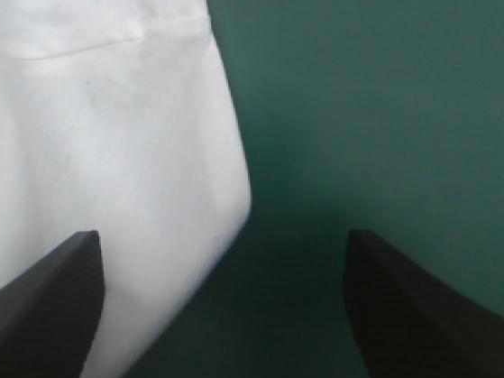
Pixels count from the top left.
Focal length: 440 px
how do i move the hand so it points straight at the white cloth located at column 81, row 114, left/right and up/down
A rough figure will do. Answer: Left 47 mm; up 30 mm
tcp to the white cloth located at column 81, row 114 along the approach axis, how far
A rough figure will do. Answer: 42 mm
